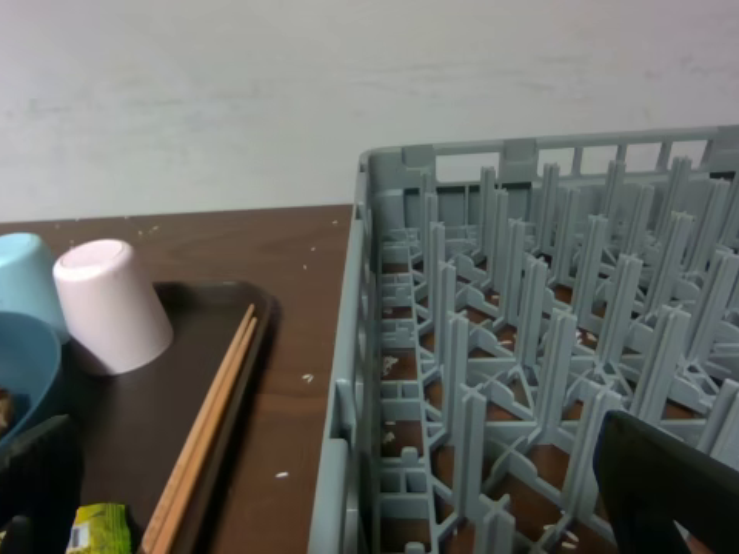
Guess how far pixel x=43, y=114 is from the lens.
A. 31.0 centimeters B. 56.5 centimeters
B
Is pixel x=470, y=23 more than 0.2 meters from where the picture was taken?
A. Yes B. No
A
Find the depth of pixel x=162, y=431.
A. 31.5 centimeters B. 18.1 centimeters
A
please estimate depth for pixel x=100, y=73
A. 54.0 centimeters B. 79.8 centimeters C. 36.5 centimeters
A
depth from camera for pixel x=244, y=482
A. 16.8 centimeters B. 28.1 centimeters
B
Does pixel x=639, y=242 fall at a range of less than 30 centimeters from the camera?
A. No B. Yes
A
